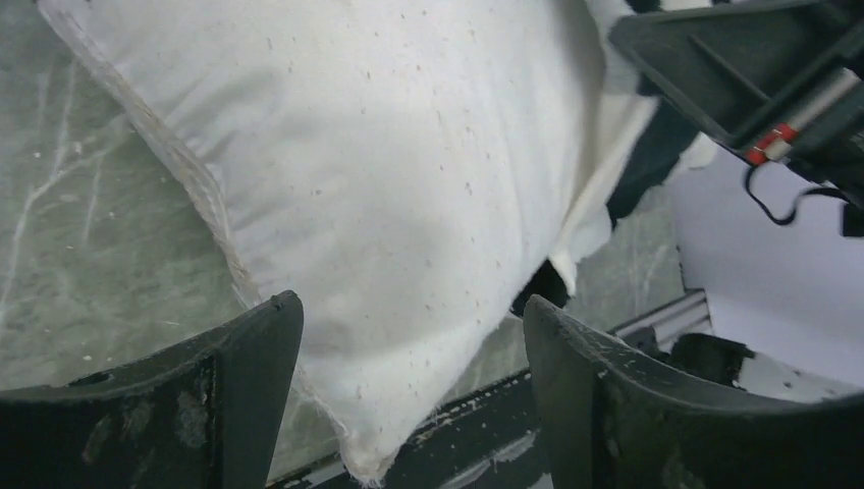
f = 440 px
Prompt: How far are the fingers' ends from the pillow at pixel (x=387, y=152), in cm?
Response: Approx. 8 cm

